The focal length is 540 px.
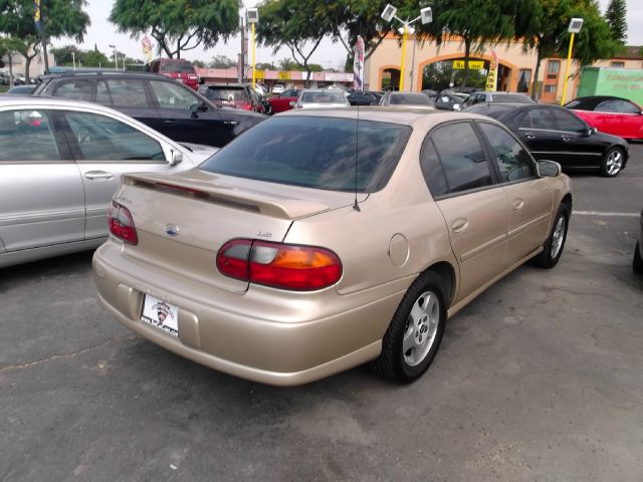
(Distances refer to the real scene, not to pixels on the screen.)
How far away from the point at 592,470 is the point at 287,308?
5.03 ft

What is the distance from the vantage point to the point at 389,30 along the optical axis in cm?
3747

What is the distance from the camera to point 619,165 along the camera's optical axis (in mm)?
10711

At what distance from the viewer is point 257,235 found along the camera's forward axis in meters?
2.36

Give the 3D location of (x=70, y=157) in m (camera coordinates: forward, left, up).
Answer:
(4.52, 2.08, 0.70)

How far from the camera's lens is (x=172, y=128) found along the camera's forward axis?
352 inches

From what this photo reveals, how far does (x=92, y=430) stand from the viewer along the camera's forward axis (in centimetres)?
258

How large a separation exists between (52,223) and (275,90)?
4915 centimetres

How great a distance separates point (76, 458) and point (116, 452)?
0.53 ft

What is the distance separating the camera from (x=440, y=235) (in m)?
2.97

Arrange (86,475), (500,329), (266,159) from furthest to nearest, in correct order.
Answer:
(500,329)
(266,159)
(86,475)

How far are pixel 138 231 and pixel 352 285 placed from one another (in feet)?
3.89

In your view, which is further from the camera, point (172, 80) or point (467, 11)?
point (467, 11)

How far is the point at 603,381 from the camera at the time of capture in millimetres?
3174

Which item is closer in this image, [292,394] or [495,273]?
[292,394]

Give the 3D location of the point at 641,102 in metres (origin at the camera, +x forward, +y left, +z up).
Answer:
(22.81, -13.40, 5.78)

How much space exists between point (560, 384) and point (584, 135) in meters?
8.43

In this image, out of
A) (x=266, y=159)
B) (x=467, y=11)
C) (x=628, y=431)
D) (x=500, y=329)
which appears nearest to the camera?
(x=628, y=431)

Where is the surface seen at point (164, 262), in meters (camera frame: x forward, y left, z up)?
(2.71, 0.78, -0.11)

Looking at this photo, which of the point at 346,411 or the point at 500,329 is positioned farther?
the point at 500,329

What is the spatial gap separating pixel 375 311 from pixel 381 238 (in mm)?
349

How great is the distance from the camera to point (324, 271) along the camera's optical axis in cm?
234

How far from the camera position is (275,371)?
2373mm
